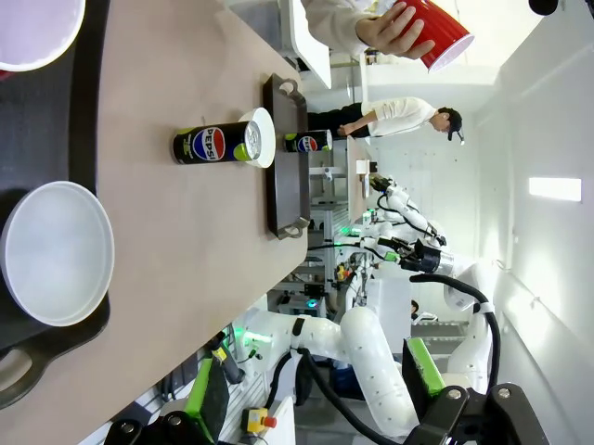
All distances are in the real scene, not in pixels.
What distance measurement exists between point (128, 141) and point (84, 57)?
11.7 centimetres

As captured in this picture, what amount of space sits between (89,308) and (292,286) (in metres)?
3.420

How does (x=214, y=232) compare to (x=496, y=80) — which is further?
(x=496, y=80)

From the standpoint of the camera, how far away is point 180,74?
1.413 ft

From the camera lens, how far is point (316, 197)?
133.41 inches

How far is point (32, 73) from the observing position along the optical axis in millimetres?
208

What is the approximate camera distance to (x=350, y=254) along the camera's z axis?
334.9 centimetres

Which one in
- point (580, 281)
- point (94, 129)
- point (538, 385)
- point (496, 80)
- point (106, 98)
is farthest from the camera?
point (496, 80)

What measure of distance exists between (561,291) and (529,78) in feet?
7.487

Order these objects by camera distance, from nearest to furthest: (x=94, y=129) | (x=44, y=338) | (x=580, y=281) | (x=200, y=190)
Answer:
(x=44, y=338) → (x=94, y=129) → (x=200, y=190) → (x=580, y=281)

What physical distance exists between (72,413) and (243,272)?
432 millimetres

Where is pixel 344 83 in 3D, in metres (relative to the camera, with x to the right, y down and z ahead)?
(0.554, -1.651, 3.599)

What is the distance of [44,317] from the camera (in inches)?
7.65

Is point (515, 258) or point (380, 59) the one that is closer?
point (515, 258)

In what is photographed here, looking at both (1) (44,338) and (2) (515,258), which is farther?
(2) (515,258)

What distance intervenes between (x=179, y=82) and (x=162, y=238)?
0.223 m

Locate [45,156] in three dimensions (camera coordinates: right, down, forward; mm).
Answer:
(-225, -64, 237)

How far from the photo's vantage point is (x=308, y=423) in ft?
13.512

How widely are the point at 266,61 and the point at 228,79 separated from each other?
215 mm

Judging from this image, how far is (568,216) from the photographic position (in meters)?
2.344

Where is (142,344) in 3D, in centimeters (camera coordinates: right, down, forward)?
(-19.2, 14.6, 37.3)

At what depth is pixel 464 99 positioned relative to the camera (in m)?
3.894

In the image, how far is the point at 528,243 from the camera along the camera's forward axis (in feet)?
10.126
